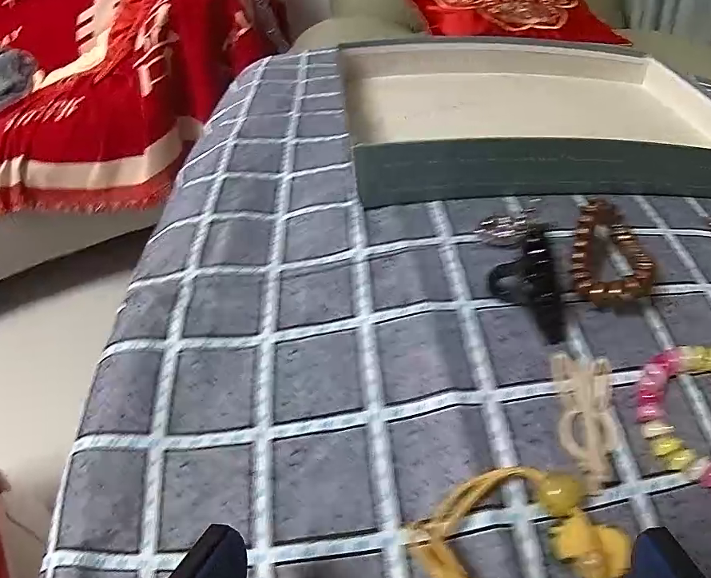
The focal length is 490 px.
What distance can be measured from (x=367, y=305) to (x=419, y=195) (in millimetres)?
76

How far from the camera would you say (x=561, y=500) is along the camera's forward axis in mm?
120

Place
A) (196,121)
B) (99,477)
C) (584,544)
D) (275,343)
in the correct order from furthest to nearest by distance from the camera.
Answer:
(196,121) > (275,343) > (99,477) > (584,544)

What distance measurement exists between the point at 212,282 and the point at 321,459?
4.03 inches

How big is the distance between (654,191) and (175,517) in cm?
28.4

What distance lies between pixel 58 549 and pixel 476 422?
0.15 meters

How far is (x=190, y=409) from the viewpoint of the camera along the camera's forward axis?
0.17 m

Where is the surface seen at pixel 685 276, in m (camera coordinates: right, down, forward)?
(0.151, -0.013, 0.194)

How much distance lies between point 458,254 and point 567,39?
0.85m

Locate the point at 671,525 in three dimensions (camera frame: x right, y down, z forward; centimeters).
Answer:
(9.5, 6.9, 11.4)

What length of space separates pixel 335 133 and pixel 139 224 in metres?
0.81

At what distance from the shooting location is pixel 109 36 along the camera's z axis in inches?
35.64

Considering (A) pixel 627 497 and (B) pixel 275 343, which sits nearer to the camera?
(A) pixel 627 497

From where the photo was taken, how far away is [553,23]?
2.700 feet

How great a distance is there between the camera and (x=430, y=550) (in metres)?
0.12

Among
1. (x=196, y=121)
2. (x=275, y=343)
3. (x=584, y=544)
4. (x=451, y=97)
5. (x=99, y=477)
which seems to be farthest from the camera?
(x=196, y=121)

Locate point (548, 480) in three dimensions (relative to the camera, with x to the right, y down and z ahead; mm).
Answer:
(54, 54, 124)

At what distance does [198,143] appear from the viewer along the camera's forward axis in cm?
36.1

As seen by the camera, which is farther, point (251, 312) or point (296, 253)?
point (296, 253)

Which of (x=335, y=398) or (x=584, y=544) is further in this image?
(x=335, y=398)

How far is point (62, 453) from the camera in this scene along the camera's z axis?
2.717ft

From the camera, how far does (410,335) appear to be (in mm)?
182

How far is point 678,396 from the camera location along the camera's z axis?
148mm
